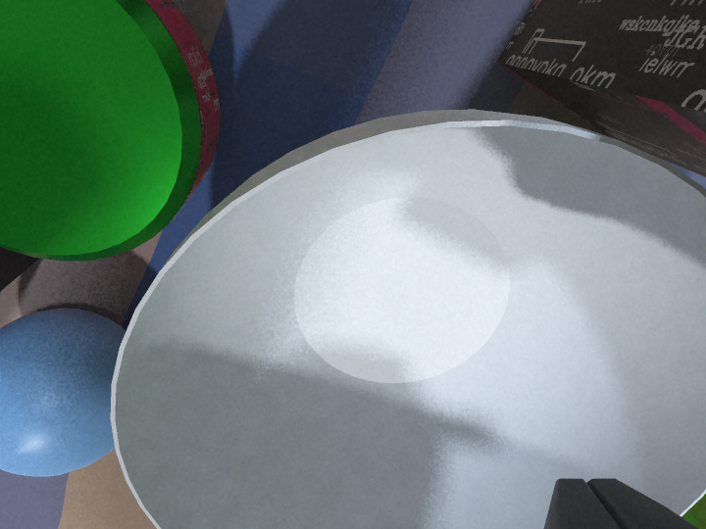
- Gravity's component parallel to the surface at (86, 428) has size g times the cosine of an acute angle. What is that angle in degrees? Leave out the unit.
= 51
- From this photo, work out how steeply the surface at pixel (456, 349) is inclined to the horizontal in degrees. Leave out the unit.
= 0
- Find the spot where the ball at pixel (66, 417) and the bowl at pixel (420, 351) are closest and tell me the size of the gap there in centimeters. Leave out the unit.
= 2.2
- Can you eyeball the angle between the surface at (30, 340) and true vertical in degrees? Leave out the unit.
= 14
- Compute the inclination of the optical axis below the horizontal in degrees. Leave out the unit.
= 62
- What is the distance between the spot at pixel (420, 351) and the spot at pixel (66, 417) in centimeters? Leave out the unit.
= 12.9
